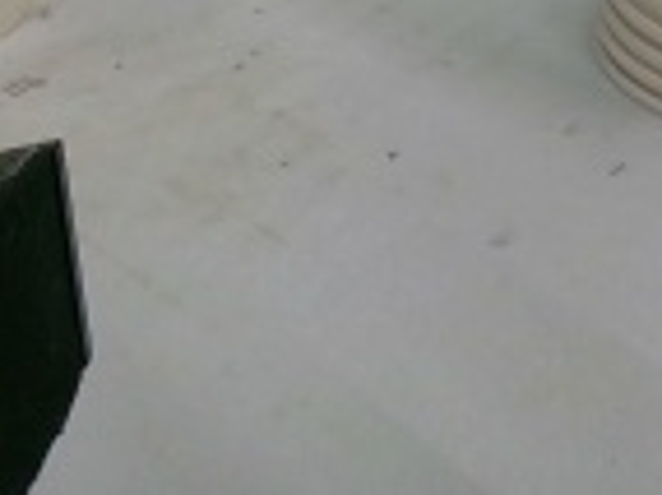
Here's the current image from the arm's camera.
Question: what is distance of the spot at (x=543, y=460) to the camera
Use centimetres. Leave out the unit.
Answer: 14.7

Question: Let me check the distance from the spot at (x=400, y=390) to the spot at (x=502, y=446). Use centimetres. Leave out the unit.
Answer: 1.8

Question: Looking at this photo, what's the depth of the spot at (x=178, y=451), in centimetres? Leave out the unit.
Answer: 15.0

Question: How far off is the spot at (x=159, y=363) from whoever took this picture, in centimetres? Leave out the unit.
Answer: 16.3

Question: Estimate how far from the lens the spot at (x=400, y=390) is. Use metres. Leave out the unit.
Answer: 0.157

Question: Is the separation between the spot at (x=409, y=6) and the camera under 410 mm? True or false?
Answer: True

